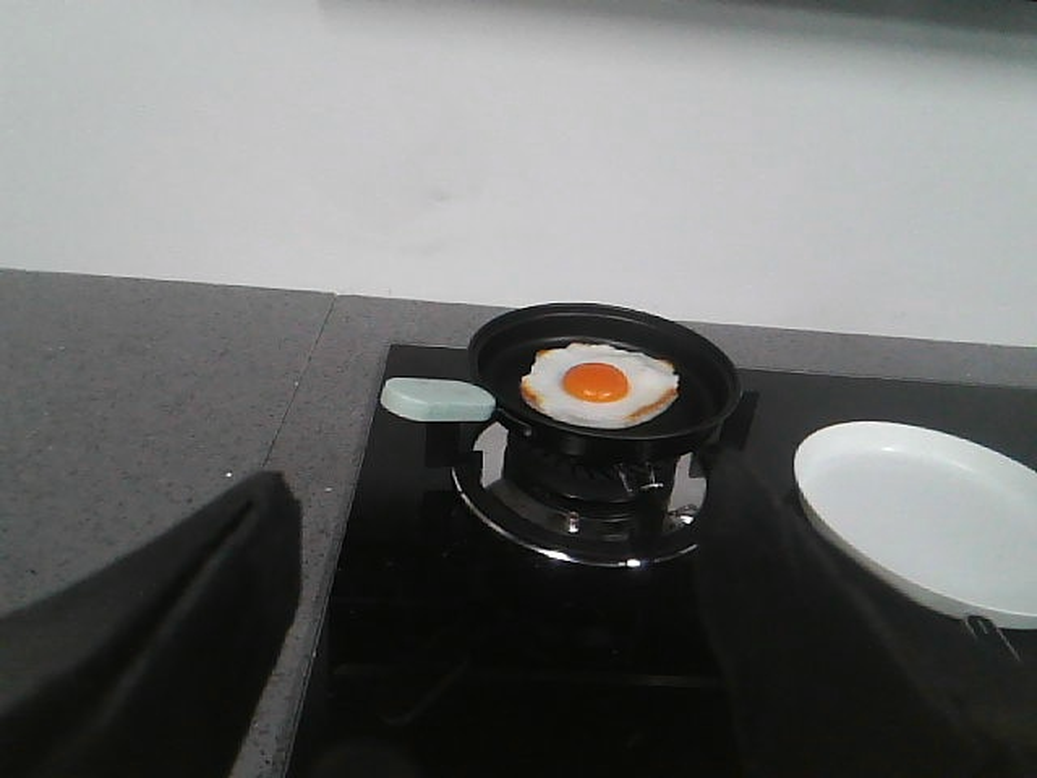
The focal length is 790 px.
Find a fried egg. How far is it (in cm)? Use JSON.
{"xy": [585, 384], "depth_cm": 48.0}
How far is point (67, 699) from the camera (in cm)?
6.3
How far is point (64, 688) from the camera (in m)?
0.06
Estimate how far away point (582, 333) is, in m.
0.55
